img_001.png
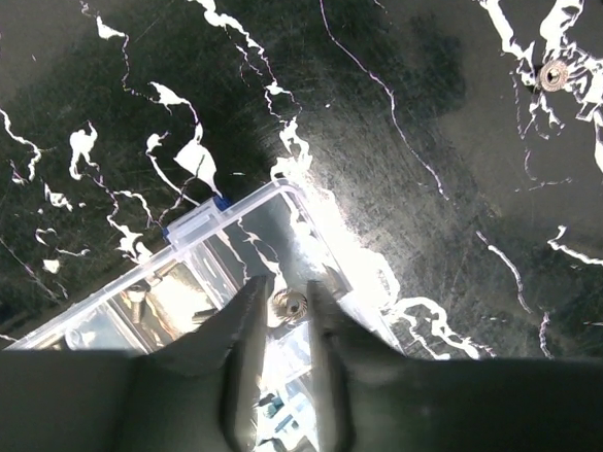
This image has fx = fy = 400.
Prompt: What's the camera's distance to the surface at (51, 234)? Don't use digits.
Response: One hundred seventy-two millimetres

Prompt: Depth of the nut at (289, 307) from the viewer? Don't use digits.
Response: One hundred ninety millimetres

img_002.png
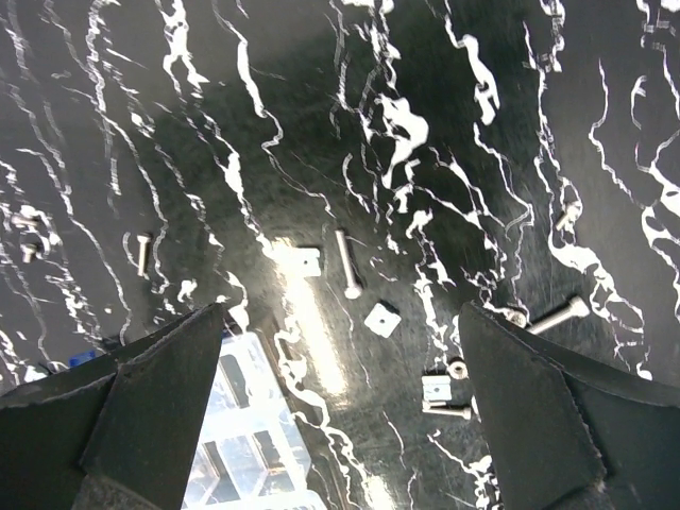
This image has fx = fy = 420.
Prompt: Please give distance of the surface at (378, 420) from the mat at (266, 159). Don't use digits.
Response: Two hundred seventeen millimetres

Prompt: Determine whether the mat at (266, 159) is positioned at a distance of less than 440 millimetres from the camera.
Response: Yes

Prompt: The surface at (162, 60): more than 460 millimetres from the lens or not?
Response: No

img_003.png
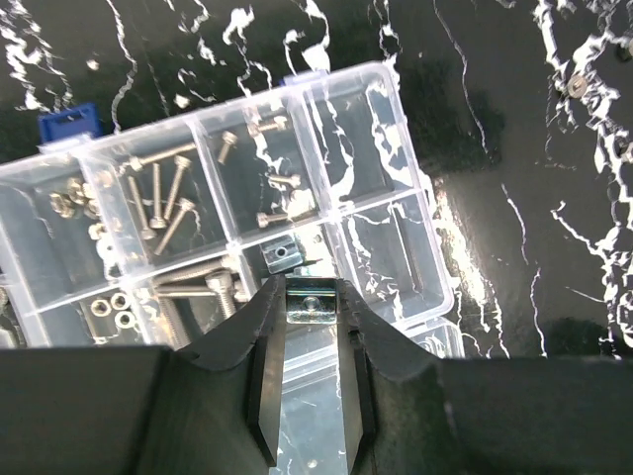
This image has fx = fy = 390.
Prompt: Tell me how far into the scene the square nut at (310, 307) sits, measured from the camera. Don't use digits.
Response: One hundred forty-nine millimetres

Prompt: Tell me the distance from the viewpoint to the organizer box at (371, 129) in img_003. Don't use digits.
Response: Two hundred twenty-seven millimetres

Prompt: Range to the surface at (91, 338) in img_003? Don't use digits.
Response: Two hundred thirteen millimetres

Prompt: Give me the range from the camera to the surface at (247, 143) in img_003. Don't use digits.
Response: Two hundred eighteen millimetres

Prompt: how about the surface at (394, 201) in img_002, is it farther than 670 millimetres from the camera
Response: No

